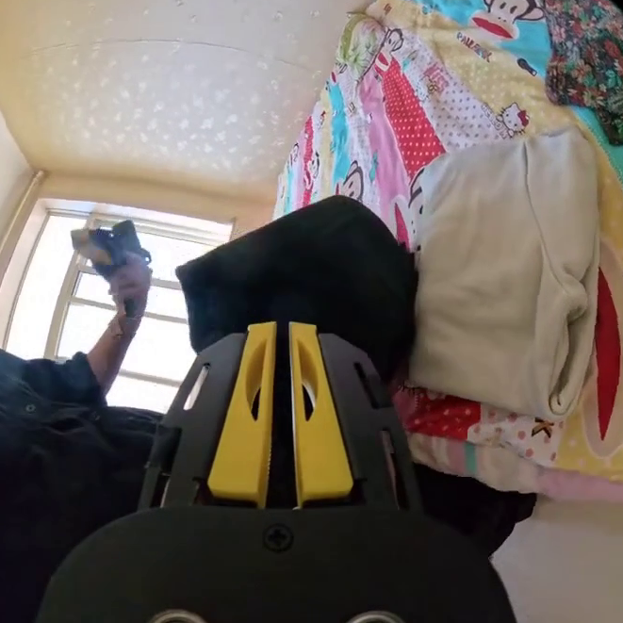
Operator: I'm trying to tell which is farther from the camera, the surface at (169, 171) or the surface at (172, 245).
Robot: surface at (172, 245)
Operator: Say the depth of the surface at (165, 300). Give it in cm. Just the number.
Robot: 201
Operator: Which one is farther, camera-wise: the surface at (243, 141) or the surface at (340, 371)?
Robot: surface at (243, 141)
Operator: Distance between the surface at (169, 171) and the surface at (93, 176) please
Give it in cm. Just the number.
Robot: 79
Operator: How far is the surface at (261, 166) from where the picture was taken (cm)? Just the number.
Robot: 177
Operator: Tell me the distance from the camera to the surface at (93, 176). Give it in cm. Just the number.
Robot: 168
